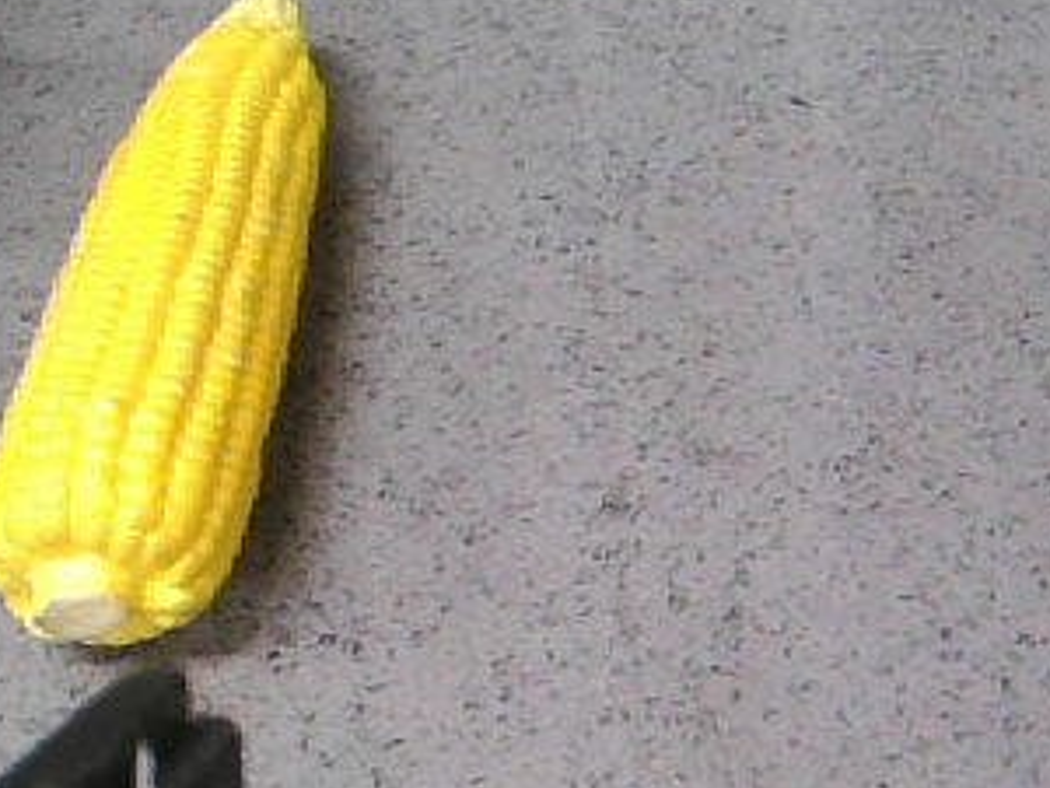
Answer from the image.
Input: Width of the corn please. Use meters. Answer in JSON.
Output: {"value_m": 0.047}
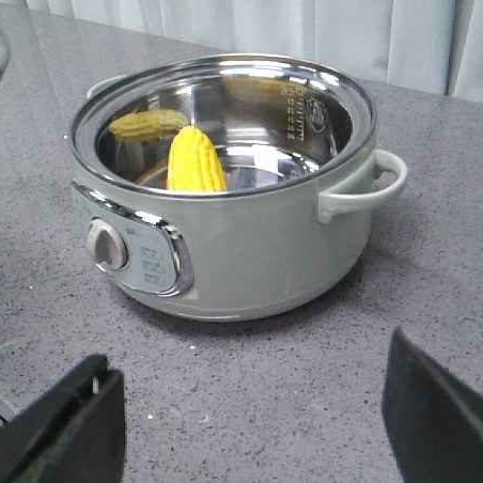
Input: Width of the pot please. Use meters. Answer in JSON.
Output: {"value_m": 0.228}
